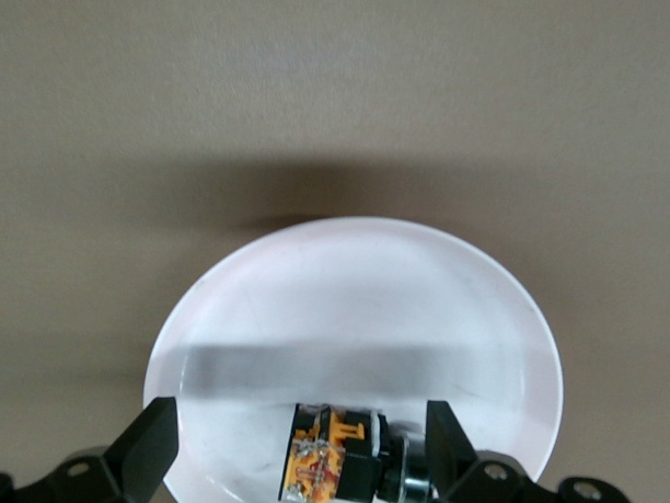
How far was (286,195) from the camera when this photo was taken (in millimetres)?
179

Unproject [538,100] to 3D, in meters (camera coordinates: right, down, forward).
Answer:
(0.083, -0.062, 0.172)

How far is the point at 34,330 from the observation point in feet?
0.624

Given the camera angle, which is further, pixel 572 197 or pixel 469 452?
pixel 572 197

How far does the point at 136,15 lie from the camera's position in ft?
0.523

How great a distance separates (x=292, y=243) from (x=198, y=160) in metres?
0.052

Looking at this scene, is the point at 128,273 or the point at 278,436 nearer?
the point at 128,273

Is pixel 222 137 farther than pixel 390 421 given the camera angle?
No

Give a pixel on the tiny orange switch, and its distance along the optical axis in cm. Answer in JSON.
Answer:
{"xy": [336, 466], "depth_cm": 17.9}

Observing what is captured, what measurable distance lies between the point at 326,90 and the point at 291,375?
12.7cm

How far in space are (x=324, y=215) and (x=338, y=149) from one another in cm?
2.8

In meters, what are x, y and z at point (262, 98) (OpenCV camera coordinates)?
(-0.029, -0.061, 0.168)

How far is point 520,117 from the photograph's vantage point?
6.84 inches

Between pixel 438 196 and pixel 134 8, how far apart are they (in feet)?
0.458

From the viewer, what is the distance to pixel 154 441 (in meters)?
0.130

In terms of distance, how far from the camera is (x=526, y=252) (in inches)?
7.43

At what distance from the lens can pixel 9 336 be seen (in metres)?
0.191

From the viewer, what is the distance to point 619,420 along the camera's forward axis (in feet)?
0.700
